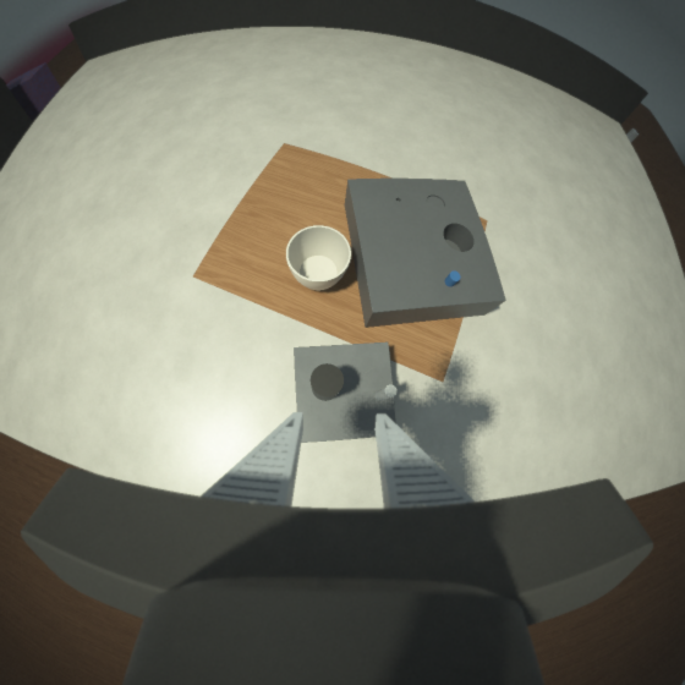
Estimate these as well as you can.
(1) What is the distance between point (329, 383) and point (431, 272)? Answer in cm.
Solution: 19.5 cm.
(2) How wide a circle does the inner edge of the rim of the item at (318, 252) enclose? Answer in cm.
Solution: 7.4 cm.
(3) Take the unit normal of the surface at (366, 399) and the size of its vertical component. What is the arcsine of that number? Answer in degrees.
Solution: 90°.
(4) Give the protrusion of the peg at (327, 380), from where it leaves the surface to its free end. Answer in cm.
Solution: 6.3 cm.
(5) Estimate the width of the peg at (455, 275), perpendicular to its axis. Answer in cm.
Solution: 1.4 cm.
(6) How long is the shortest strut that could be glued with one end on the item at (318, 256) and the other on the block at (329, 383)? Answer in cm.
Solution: 7.5 cm.
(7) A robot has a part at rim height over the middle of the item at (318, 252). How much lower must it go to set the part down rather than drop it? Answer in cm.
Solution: 5.5 cm.
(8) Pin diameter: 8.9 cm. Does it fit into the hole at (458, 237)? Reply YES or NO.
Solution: NO.
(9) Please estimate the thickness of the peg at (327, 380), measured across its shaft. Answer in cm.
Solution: 3.1 cm.
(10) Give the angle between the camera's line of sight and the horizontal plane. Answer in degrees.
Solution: 76°.
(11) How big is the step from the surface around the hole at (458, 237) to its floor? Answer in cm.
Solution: 4.4 cm.
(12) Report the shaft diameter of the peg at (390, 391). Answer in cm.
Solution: 1.2 cm.
